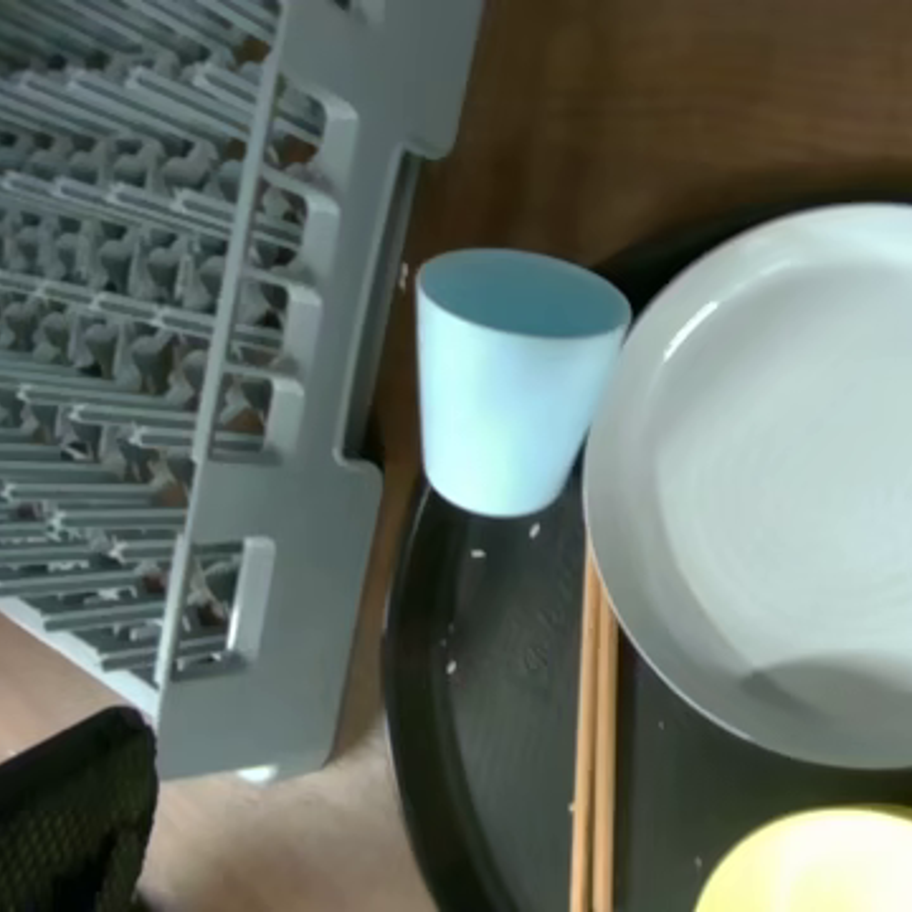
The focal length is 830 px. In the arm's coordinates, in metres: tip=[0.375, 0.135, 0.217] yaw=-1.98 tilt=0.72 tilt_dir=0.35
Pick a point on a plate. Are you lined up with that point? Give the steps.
Plate: pixel (877, 482)
Spot straight below the gripper: (871, 597)
Offset right in the picture ≈ 0.003 m
Offset up in the picture ≈ 0.039 m
Picture right, in the arm's axes = (cos(yaw), sin(yaw)) = (cos(-1.98), sin(-1.98)) = (-0.398, -0.917)
Picture up, in the arm's axes = (-sin(yaw), cos(yaw)) = (0.917, -0.398)
Move = offset right × picture right + offset up × picture up = 0.003 × (-0.398, -0.917) + 0.039 × (0.917, -0.398) = (0.035, -0.018) m
Goal = tip + move = (0.375, 0.135) + (0.035, -0.018) = (0.410, 0.117) m
Distance to move = √(0.035² + (-0.018)²) = 0.039 m
Lined up (within 0.02 m)? 0.039 ≥ 0.02, so no
